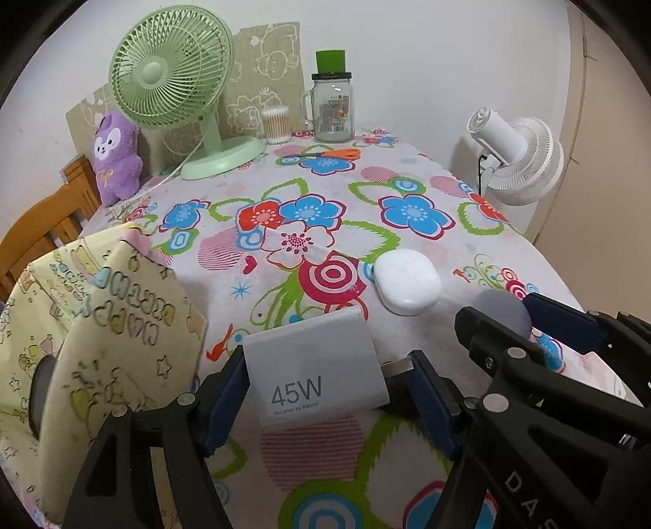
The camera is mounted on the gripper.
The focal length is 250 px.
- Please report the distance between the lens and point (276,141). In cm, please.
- Roughly 43.9 centimetres.
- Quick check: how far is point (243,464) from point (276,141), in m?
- Roughly 0.515 metres.
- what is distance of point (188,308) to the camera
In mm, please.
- Roughly 144 millimetres.
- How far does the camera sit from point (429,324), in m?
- Roughly 0.162 metres.
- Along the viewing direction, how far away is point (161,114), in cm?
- Roughly 24.2 centimetres.
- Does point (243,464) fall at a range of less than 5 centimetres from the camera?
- No.
